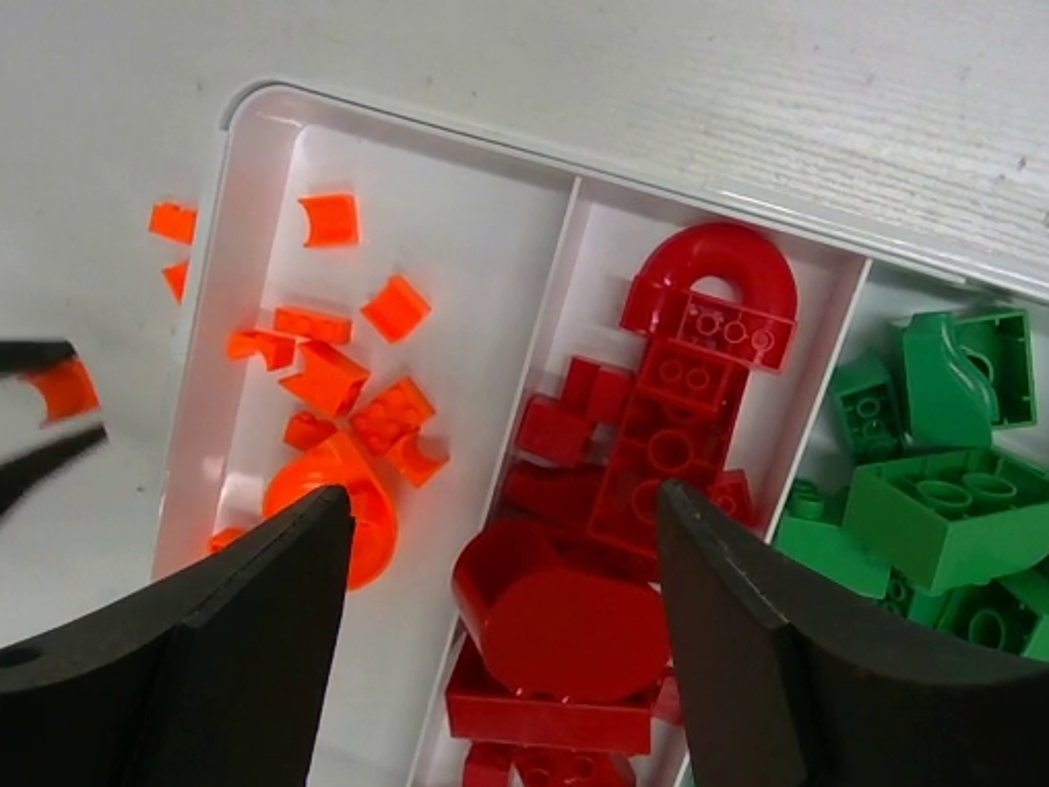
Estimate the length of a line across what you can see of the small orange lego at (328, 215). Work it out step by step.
Actual size ≈ 1.7 cm
Endpoints: (327, 194), (331, 247)
Apparent size = √((331 - 327)² + (247 - 194)²) = 53 px
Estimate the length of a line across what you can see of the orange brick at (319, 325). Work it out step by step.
Actual size ≈ 2.6 cm
Endpoints: (273, 316), (350, 332)
Apparent size = √((350 - 273)² + (332 - 316)²) = 79 px
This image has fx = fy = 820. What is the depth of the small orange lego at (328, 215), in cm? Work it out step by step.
Depth = focal length × actual size / apparent size = 820 × 1.7 / 53 = 26.3 cm
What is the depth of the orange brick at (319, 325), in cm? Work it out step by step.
Depth = focal length × actual size / apparent size = 820 × 2.6 / 79 = 27.0 cm
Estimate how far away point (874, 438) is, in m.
0.234
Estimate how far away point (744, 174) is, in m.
0.251
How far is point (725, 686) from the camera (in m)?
0.096
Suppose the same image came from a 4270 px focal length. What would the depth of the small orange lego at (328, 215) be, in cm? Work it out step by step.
Depth = focal length × actual size / apparent size = 4270 × 1.7 / 53 = 137.0 cm
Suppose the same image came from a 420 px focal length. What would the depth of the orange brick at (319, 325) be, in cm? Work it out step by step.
Depth = focal length × actual size / apparent size = 420 × 2.6 / 79 = 13.8 cm
